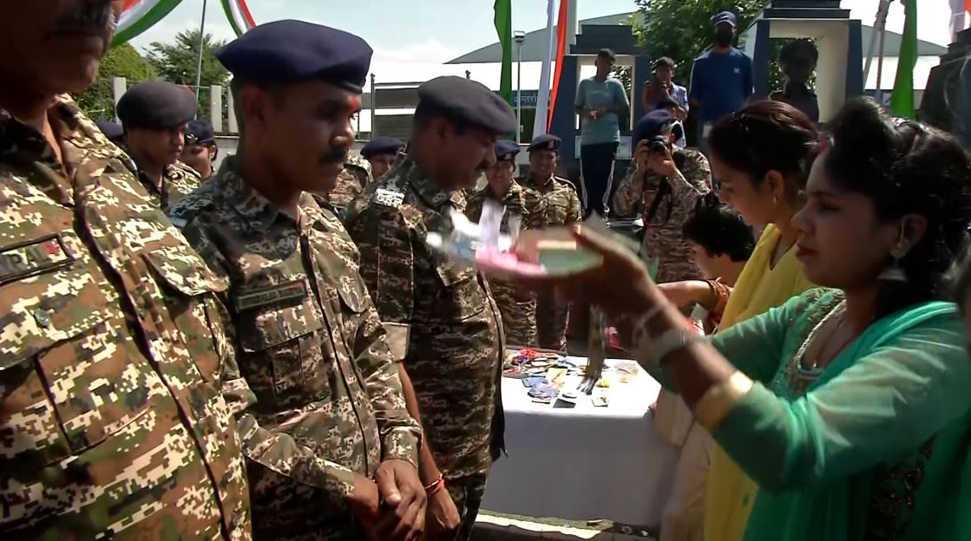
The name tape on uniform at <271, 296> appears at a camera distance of 1.56 m.
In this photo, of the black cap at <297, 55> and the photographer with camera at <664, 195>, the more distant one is the photographer with camera.
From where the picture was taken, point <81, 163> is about 1.29 m away.
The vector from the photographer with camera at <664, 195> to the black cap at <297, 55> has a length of 2.95 m.
